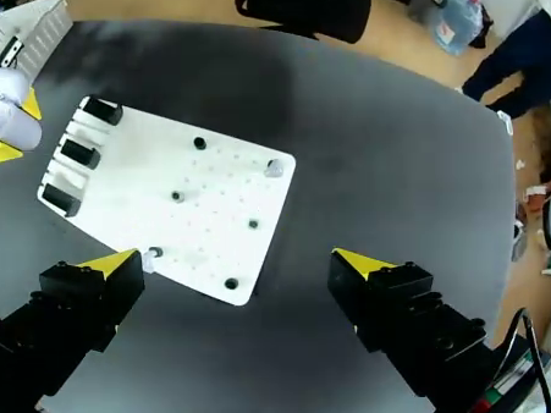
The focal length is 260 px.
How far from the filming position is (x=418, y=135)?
0.940 feet

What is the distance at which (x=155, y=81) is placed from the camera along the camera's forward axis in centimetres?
28.0

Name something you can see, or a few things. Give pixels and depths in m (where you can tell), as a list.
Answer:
- board (221, 208): 0.251 m
- case (7, 121)

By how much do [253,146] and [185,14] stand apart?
1545mm

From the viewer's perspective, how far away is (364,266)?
95mm

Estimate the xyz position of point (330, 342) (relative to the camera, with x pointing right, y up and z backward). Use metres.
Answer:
(0.060, -0.144, -0.241)

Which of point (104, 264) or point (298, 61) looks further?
point (298, 61)

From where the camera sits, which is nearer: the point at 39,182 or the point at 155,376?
the point at 155,376

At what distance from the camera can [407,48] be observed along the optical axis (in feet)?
4.040

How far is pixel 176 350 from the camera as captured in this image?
0.753 feet

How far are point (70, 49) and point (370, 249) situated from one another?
560mm

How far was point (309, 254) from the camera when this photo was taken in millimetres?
255

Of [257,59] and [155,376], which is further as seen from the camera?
[257,59]

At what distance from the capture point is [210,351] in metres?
0.232

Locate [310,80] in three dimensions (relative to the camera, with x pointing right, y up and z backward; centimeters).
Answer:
(4.7, 15.3, -29.0)

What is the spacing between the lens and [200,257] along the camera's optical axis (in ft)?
0.791

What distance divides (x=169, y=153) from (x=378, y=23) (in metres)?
1.671

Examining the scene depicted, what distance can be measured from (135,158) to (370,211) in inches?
10.39
